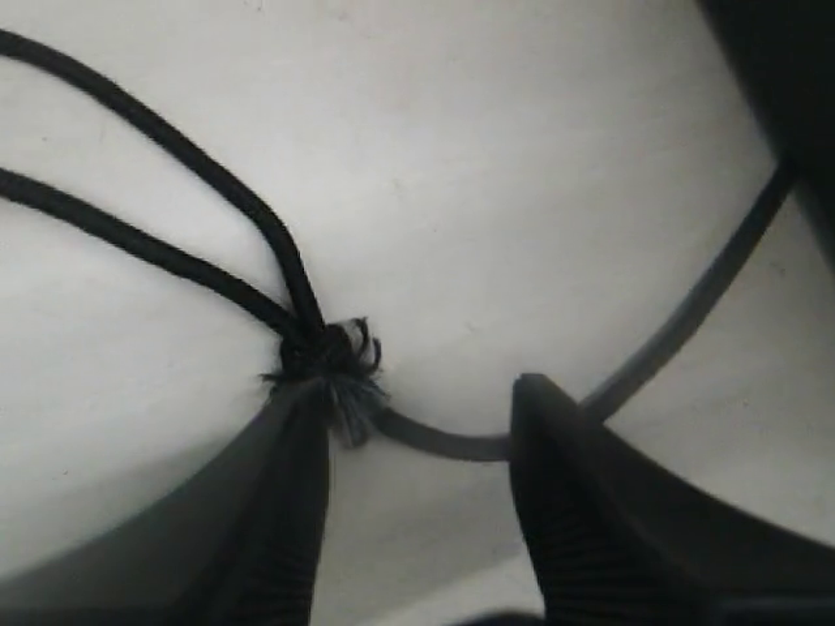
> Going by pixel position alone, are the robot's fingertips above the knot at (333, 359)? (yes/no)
No.
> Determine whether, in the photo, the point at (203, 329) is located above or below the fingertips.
Above.
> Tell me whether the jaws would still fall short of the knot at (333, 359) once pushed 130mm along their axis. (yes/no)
No.
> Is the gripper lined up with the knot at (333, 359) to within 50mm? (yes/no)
Yes.
